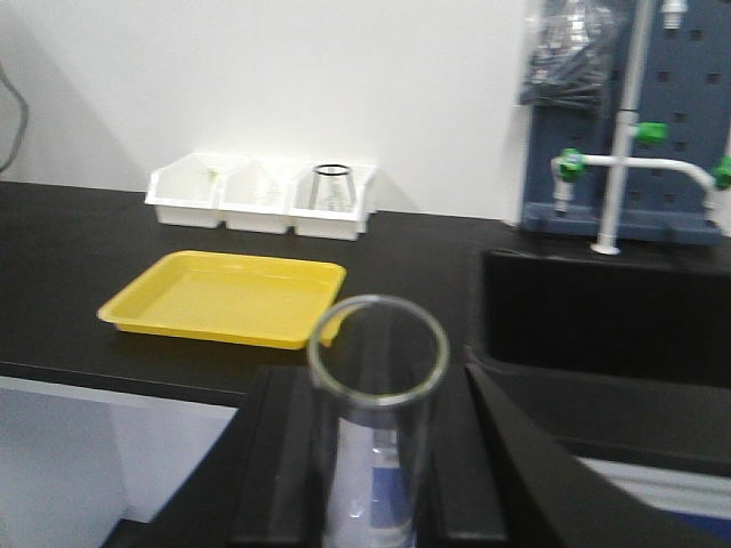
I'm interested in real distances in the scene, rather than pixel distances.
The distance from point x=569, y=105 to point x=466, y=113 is 0.221 m.
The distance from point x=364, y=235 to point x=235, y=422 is 1.130 m.
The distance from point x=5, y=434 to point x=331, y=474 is 1.196 m.
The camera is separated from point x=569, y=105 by 1.145 m.
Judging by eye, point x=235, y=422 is 0.101 m from the camera.
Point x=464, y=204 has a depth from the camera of 1.347 m.
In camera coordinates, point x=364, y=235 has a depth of 1.228 m.
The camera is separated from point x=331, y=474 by 0.093 m.
